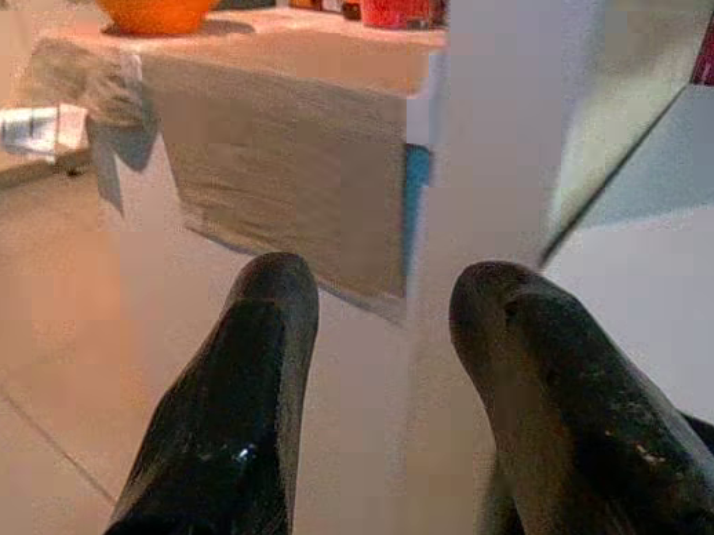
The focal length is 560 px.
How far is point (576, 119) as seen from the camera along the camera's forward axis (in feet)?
0.98

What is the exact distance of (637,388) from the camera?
65 mm

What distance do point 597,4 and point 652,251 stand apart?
14.8 centimetres

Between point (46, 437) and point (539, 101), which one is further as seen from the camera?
point (46, 437)

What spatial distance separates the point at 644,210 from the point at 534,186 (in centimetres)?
11.1

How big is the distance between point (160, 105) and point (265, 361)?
0.52m

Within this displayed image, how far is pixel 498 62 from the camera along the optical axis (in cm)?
30.4

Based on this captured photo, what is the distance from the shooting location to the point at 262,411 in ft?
0.20

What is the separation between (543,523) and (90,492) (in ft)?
3.51

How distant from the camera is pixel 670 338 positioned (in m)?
0.26

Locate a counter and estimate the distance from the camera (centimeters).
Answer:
(301, 156), 43.2 centimeters

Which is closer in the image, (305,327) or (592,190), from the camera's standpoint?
(305,327)

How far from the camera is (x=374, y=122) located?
1.219 feet

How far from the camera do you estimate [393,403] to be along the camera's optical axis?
50.9 centimetres

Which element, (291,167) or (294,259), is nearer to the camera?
(294,259)

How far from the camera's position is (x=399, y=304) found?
1.474ft

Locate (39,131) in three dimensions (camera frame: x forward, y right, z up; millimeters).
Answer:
(648, -376, 161)

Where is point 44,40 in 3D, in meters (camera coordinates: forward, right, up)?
(0.580, -0.333, 0.242)
